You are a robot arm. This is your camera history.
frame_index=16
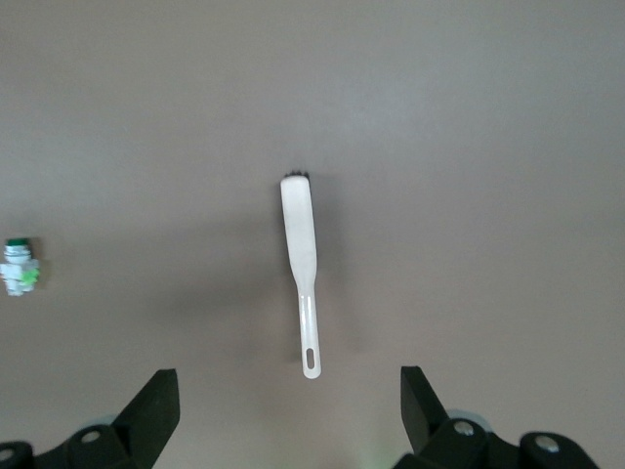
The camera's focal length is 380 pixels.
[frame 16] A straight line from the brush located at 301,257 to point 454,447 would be 43.8 cm long.
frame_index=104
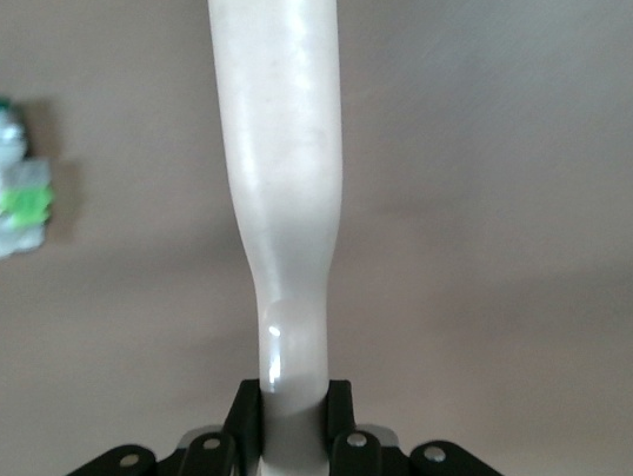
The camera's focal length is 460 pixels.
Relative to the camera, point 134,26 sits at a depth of 22.5 cm.
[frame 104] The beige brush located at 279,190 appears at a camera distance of 14.7 cm.
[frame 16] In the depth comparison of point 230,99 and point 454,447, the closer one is point 454,447.
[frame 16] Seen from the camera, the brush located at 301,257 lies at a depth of 53.0 cm.
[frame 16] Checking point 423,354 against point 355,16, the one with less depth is point 355,16.
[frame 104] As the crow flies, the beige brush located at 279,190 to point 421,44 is 11.3 cm.
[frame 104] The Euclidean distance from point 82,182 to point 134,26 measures 8.8 cm.
